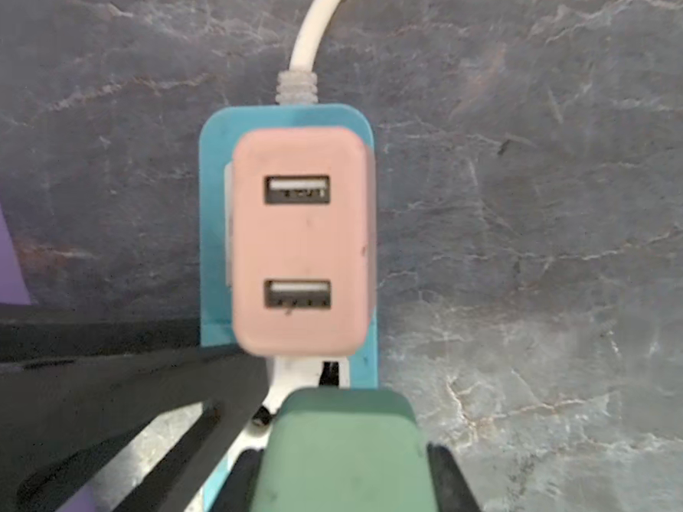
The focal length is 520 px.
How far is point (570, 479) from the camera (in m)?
0.164
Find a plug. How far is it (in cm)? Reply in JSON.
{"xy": [302, 177], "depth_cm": 9.5}
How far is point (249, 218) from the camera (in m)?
0.096
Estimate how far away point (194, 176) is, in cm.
17.5
